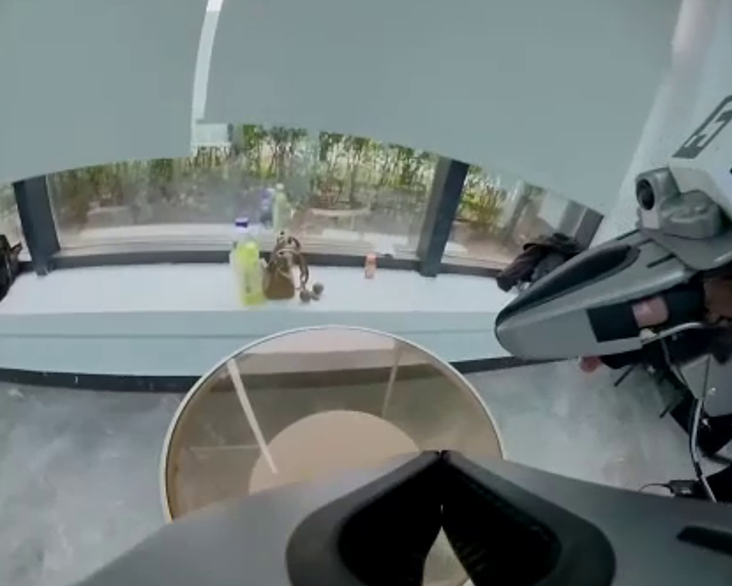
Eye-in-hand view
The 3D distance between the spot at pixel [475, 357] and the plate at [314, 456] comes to 92 centimetres.
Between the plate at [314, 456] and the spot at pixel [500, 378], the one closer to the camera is the plate at [314, 456].
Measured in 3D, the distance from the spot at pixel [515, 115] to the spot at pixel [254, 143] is 98 centimetres.
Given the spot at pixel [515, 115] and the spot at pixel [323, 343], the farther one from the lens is the spot at pixel [515, 115].
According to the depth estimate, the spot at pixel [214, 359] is 96 centimetres from the camera.
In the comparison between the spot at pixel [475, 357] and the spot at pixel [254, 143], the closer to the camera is the spot at pixel [254, 143].
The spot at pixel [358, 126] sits 83 centimetres from the camera.
